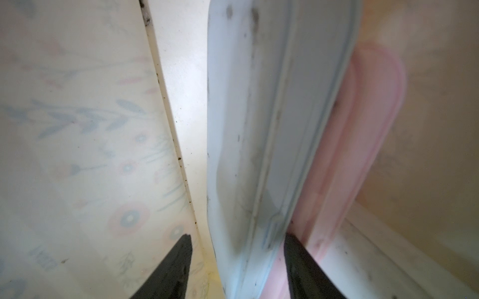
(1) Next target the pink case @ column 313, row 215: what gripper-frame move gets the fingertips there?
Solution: 39 mm to the right / 18 mm up / 2 mm forward
